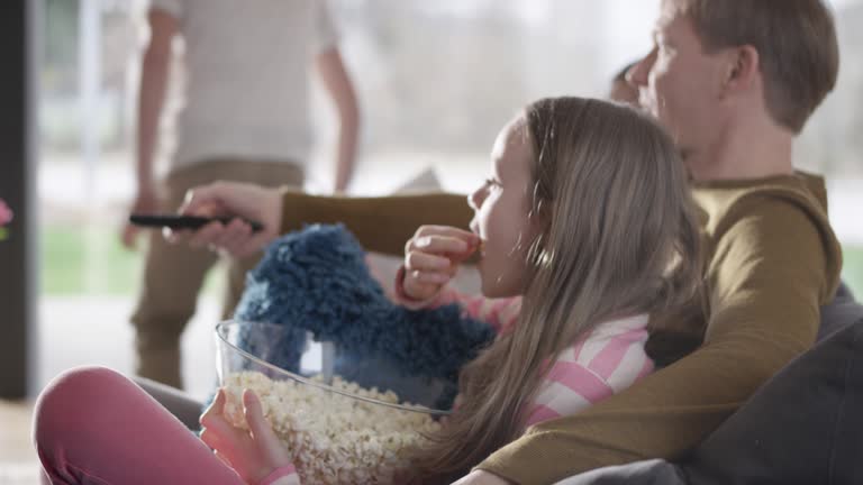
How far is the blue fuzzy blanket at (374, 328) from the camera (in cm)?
248.5
